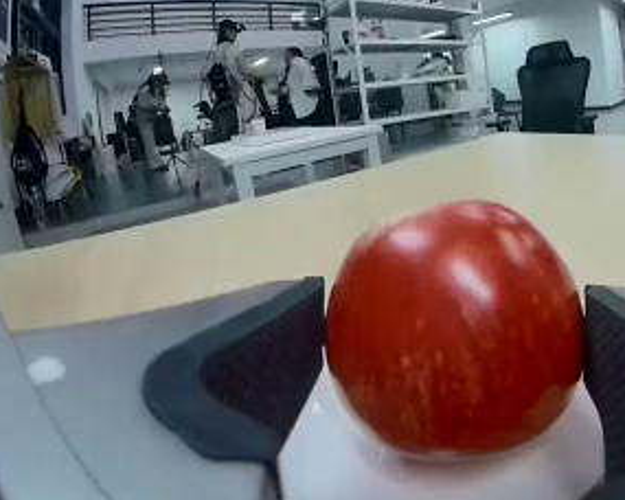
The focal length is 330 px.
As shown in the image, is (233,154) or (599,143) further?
(233,154)

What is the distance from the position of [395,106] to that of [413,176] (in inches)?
152.11

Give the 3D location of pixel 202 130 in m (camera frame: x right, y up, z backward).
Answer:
(-2.626, 2.531, -7.706)

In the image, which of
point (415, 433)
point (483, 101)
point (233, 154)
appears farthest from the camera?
point (483, 101)

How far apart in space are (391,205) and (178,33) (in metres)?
8.168

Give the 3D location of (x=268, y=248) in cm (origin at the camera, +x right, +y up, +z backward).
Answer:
(-4.1, 0.1, -34.4)

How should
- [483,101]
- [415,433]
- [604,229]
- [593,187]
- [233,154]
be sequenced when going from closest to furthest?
[415,433] → [604,229] → [593,187] → [233,154] → [483,101]

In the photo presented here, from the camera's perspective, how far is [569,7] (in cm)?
278.5

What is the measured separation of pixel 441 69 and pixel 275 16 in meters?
5.601

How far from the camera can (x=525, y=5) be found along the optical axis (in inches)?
132.47

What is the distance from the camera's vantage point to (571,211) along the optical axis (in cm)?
22.7

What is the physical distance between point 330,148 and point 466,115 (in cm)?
303.7

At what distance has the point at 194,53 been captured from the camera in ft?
22.841

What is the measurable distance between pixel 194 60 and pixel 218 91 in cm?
518.1

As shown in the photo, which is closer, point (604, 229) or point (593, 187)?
point (604, 229)

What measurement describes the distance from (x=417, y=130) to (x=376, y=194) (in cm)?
439.8

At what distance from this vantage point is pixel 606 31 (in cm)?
258.0

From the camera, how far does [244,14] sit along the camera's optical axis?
22.125ft

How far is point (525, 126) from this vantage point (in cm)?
165.9

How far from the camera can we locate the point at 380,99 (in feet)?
11.856

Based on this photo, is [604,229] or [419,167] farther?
[419,167]

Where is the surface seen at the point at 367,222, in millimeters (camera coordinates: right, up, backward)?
(54, 26, -343)

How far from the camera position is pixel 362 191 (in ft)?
1.466
